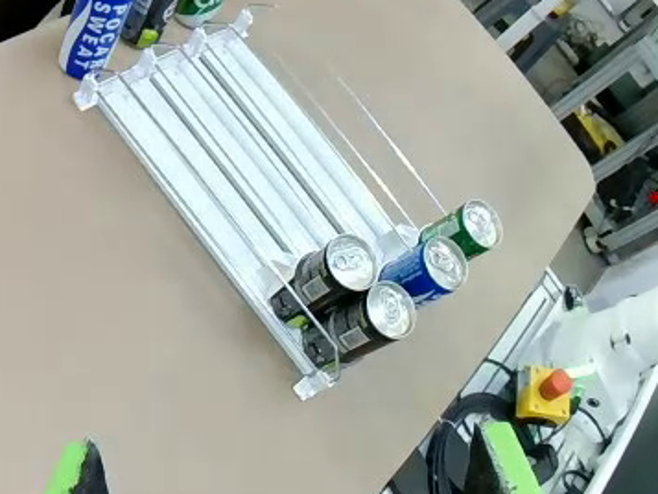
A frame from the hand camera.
From the camera's point of view, which is nearer: the spot at (446, 111) or the spot at (126, 373)?
The spot at (126, 373) sits closer.
Find the real distance, not the image one, between the spot at (126, 373) and the spot at (446, 111).
About 59.2 cm apart.
Please compute the straight-line distance between the spot at (638, 365) and the spot at (54, 424).
Close to 82.1 cm.
camera to the spot at (638, 365) distance pls
I'd estimate 93.4 cm.
